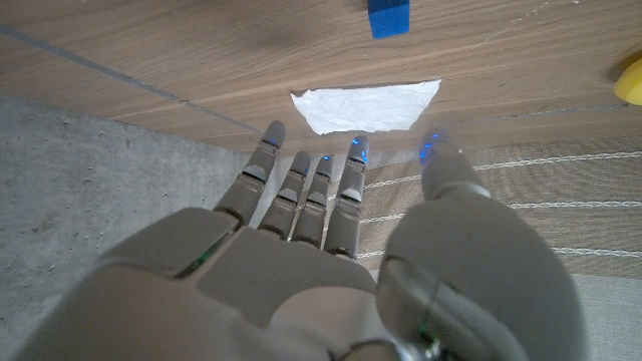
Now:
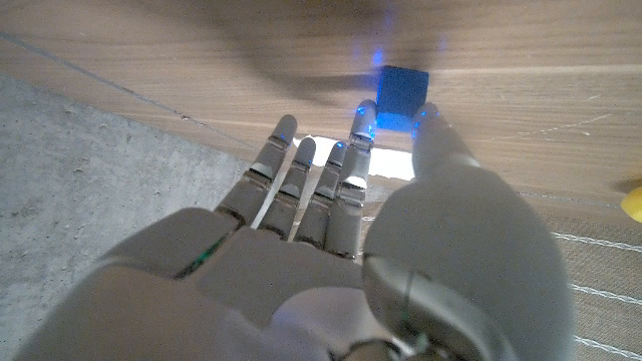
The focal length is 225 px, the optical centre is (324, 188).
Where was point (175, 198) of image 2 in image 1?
[182, 197]
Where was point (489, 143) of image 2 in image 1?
[483, 47]
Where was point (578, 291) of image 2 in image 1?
[584, 206]
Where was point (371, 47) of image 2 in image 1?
out of view
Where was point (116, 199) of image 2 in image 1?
[128, 204]
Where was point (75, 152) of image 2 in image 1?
[80, 163]
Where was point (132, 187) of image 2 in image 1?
[141, 191]
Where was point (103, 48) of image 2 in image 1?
[103, 17]
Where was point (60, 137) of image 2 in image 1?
[63, 149]
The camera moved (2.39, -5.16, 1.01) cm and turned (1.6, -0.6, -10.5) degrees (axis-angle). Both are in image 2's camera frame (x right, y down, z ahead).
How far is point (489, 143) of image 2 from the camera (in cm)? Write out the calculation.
Same point in image 1: (483, 47)
Lens distortion: small, but non-square pixels can throw off triangulation
Depth by eye ≈ 21.1 cm
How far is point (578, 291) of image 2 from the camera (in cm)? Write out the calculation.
Same point in image 1: (584, 206)
Lens distortion: small, but non-square pixels can throw off triangulation
Depth by eye ≈ 53.1 cm
